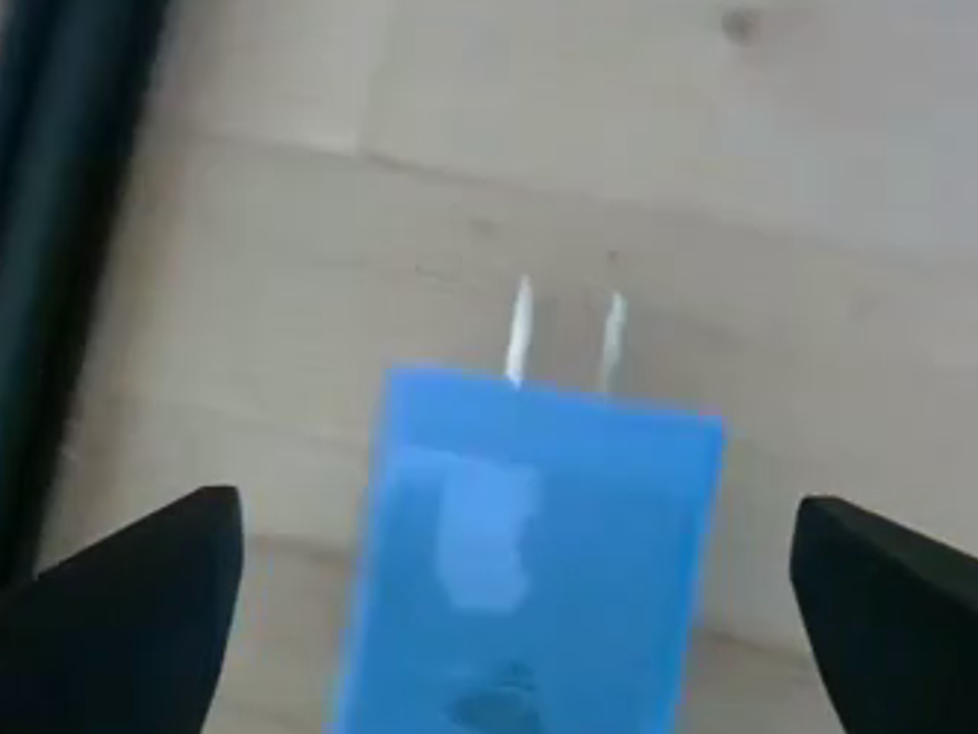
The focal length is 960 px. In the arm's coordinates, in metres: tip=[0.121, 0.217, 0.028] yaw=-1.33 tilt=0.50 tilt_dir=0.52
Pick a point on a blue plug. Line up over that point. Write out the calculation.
Blue plug: at (522, 599)
Spot straight below the gripper: (520, 525)
Error right in the picture ≈ 0.001 m
Error up in the picture ≈ -0.009 m
Picture right, in the arm's axes = (cos(yaw), sin(yaw)) = (cos(-1.33), sin(-1.33)) = (0.238, -0.971)
Picture up, in the arm's axes = (-sin(yaw), cos(yaw)) = (0.971, 0.238)
Move = error right * picture right + error up * picture up = 0.001 * (0.238, -0.971) + (-0.009) * (0.971, 0.238) = (-0.009, -0.003) m
Goal = tip + move = (0.121, 0.217) + (-0.009, -0.003) = (0.112, 0.214) m
Length of the move = sqrt((-0.009)^2 + (-0.003)^2) = 0.009 m
Lined up to begin with (within 0.02 m)? 0.009 < 0.02, so yes
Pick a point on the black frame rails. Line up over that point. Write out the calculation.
Black frame rails: at (45, 269)
Spot straight below the gripper: (520, 525)
Error right in the picture ≈ -0.079 m
Error up in the picture ≈ 0.041 m
Picture right, in the arm's axes = (cos(yaw), sin(yaw)) = (cos(-1.33), sin(-1.33)) = (0.238, -0.971)
Picture up, in the arm's axes = (-sin(yaw), cos(yaw)) = (0.971, 0.238)
Move = error right * picture right + error up * picture up = -0.079 * (0.238, -0.971) + 0.041 * (0.971, 0.238) = (0.021, 0.086) m
Goal = tip + move = (0.121, 0.217) + (0.021, 0.086) = (0.142, 0.303) m
Length of the move = sqrt(0.021^2 + 0.086^2) = 0.089 m
Lined up to begin with (within 0.02 m)? 0.089 >= 0.02, so no
